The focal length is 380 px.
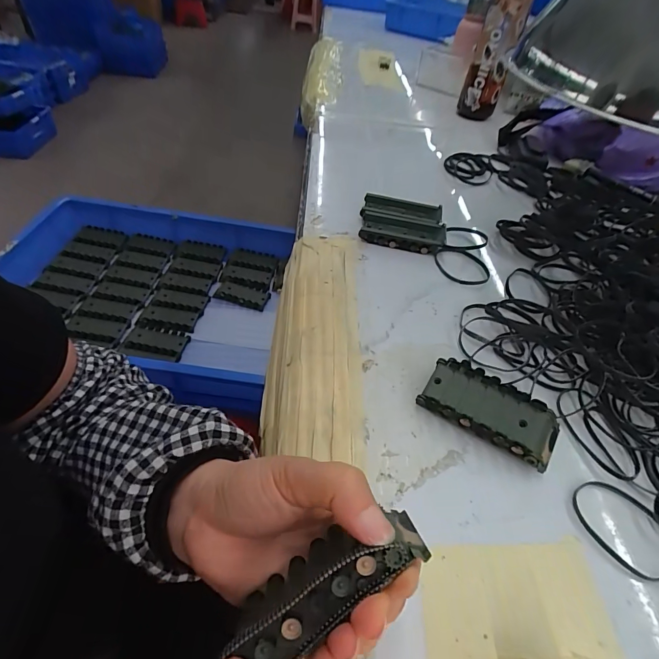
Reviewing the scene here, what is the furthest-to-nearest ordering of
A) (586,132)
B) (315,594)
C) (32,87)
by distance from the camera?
(32,87), (586,132), (315,594)

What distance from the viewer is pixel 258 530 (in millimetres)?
181

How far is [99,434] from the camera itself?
0.847 ft

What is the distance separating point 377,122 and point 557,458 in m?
0.63

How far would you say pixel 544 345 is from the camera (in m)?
0.35

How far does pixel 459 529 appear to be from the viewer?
242 mm

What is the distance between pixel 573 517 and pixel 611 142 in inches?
22.68

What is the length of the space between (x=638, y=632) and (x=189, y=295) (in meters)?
0.67

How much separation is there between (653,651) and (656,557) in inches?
2.16

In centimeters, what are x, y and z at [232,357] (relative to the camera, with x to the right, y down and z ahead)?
(-15.7, 4.6, 61.1)

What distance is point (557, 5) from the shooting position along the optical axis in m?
0.32

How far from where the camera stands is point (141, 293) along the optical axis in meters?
0.66

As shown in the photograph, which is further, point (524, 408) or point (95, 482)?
point (524, 408)

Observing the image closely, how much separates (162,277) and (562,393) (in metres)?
0.64

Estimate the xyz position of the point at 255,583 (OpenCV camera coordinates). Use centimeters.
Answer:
(-3.6, 12.4, 18.5)

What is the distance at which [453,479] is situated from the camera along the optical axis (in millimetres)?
262

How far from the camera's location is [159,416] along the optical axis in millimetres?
252

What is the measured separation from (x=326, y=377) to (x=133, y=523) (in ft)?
0.51

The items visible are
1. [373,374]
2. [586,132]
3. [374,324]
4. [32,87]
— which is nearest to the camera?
[373,374]

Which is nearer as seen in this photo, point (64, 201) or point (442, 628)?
point (442, 628)

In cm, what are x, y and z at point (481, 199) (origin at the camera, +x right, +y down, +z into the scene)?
(23.6, -20.3, 58.7)

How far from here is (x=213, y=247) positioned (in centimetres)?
75.9

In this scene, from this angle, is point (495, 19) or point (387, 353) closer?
point (387, 353)
